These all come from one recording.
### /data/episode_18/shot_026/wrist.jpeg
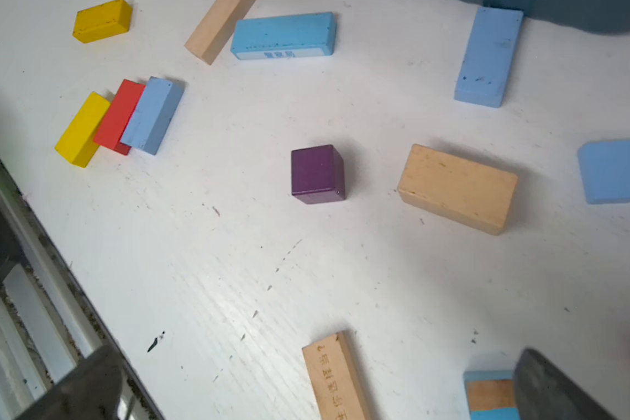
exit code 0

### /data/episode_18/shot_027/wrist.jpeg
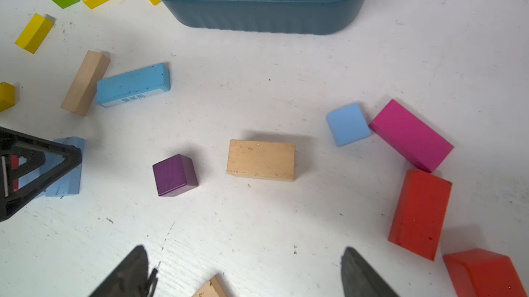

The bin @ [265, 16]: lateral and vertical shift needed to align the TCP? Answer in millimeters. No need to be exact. 18 mm to the right / 68 mm up
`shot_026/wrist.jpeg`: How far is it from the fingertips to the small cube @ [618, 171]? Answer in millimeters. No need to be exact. 200 mm
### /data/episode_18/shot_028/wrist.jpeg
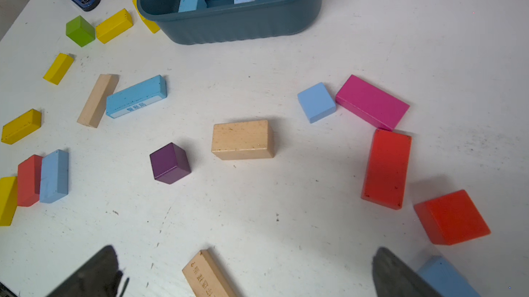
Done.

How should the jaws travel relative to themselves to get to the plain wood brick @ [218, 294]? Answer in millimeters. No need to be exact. 24 mm to the left / 132 mm down / 65 mm forward
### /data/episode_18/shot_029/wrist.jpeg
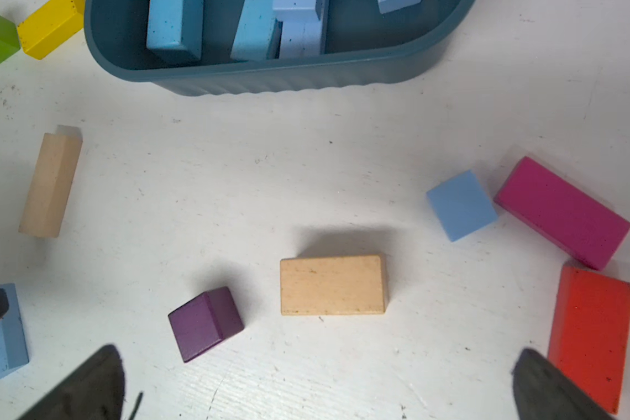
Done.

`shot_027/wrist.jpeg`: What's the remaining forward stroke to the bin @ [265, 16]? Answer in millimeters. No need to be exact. 200 mm
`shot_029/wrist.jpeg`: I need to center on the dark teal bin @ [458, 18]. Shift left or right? right
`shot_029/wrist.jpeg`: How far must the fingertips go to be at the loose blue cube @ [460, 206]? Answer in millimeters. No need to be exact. 148 mm
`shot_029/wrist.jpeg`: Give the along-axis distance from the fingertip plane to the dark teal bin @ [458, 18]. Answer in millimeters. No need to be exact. 131 mm
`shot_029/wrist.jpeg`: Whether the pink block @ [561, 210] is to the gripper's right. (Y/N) Y
